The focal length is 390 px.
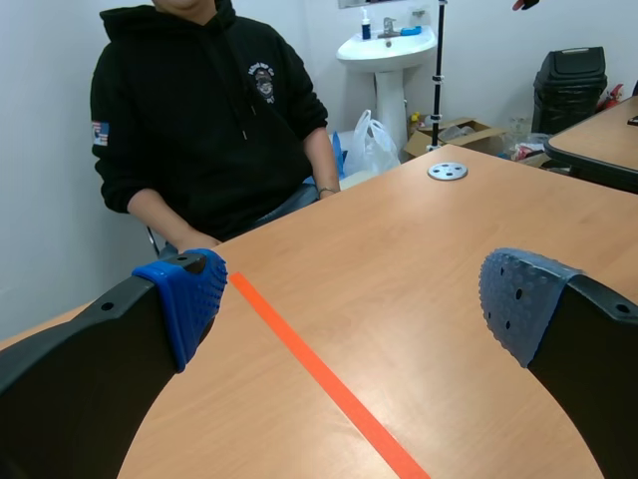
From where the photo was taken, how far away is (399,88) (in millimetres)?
2263

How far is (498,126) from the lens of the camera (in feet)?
8.013

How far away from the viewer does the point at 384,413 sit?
0.376m

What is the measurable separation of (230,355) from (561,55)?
2.373 m

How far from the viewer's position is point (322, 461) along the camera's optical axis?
0.346 meters

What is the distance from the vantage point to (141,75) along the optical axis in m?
0.764

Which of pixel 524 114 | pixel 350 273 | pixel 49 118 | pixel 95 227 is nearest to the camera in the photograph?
pixel 350 273

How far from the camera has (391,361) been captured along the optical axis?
16.75 inches

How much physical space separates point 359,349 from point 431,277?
0.511ft

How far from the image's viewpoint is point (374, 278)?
0.544m

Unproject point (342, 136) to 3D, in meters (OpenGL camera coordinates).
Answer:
(0.127, 0.693, -2.450)

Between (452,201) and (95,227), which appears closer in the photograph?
(452,201)

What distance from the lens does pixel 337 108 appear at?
8.364 ft

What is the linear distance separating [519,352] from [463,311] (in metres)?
0.384

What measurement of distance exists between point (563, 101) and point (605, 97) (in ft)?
0.959

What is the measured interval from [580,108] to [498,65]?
0.509 m

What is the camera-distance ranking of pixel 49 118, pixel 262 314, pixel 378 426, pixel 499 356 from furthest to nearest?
pixel 49 118, pixel 262 314, pixel 499 356, pixel 378 426

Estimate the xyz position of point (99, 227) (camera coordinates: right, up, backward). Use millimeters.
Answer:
(-564, 51, -986)

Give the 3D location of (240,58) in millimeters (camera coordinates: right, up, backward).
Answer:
(-171, 398, -821)

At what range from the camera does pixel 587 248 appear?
0.539 metres

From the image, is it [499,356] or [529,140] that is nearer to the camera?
[499,356]

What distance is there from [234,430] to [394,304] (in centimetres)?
23.7

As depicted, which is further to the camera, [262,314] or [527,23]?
[527,23]
